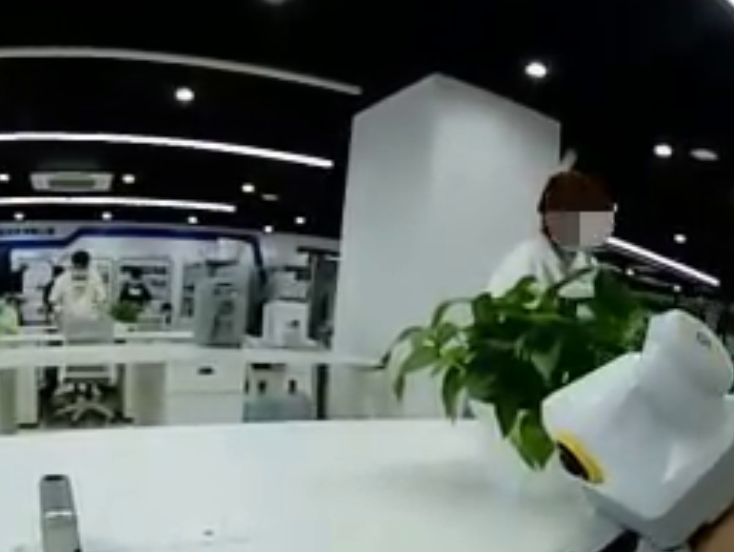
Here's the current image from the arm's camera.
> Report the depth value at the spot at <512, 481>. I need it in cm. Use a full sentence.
The z-distance from the camera to the spot at <512, 481> is 79 cm.
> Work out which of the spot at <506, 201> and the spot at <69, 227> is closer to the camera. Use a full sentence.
Looking at the spot at <506, 201> and the spot at <69, 227>, the camera sits closer to the spot at <506, 201>.
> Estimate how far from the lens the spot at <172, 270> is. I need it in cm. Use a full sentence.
The distance between the lens and the spot at <172, 270> is 533 cm.
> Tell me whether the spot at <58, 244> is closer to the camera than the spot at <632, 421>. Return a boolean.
False
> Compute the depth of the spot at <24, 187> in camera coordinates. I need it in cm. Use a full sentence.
Looking through the camera, the spot at <24, 187> is about 510 cm away.
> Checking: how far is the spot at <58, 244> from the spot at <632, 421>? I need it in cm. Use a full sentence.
The distance of the spot at <58, 244> from the spot at <632, 421> is about 573 cm.
